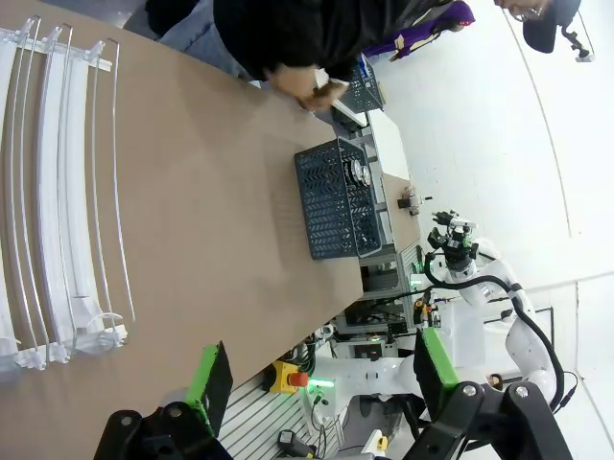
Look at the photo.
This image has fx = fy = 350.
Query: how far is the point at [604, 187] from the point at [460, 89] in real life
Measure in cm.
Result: Looks like 210.2 cm.
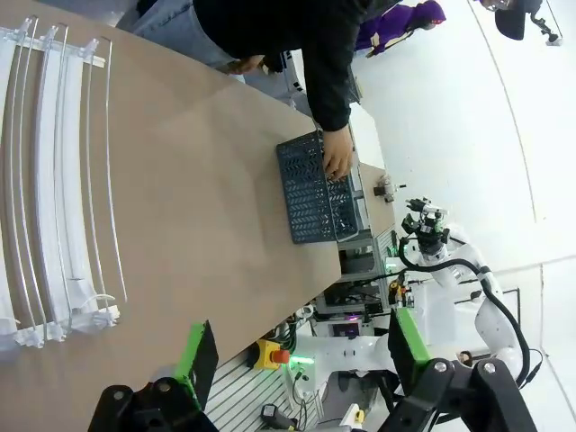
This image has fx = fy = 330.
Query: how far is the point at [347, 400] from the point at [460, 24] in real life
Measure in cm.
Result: Looks like 492.0 cm.
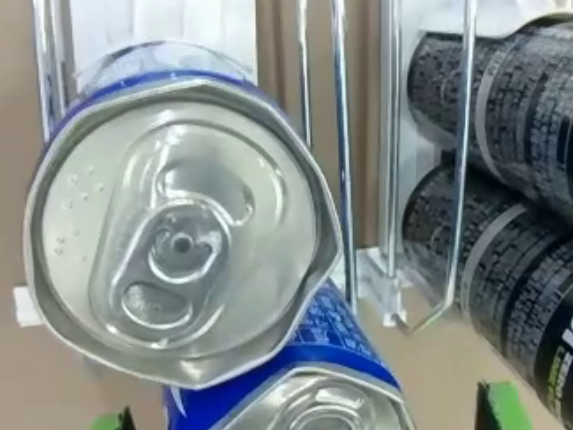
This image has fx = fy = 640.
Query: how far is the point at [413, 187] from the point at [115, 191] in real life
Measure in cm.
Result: Looks like 16.3 cm.
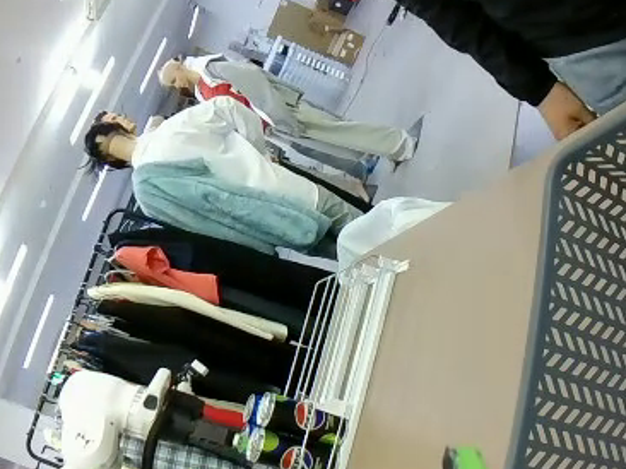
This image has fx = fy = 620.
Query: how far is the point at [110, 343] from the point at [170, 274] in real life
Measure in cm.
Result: Looks like 30.5 cm.
